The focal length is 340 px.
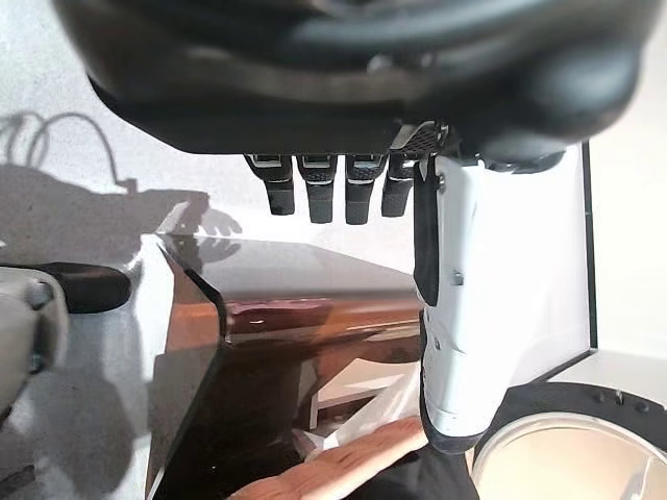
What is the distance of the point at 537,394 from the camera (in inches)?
19.37

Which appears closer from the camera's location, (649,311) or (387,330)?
(387,330)

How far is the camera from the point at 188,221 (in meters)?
0.500

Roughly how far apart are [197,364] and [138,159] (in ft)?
1.107

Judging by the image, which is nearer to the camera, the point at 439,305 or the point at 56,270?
the point at 439,305

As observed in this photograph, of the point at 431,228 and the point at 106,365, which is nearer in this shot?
the point at 431,228

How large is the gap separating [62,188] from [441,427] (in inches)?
20.37

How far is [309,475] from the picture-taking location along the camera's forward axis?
207mm

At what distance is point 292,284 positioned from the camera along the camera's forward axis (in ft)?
0.910

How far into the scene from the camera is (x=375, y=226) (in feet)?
2.302

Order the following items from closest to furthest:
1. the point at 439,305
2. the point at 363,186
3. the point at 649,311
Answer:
the point at 439,305 → the point at 363,186 → the point at 649,311

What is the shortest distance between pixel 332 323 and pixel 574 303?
1.407m

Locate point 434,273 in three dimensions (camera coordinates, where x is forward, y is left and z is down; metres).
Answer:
(0.074, -0.020, 0.006)

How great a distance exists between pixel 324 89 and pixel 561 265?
146.1cm

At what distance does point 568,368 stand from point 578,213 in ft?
2.007

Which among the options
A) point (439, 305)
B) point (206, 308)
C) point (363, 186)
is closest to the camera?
point (439, 305)

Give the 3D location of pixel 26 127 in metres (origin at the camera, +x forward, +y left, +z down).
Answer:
(0.401, 0.379, -0.144)

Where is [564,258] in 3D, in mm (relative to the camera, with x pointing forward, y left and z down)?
(1272, -848, 47)

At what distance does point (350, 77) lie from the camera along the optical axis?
5.1cm

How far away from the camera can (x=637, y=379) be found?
109.3 cm

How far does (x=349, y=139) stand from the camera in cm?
6.6

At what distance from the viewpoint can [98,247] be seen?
44.2cm

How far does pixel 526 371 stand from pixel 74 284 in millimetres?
1219
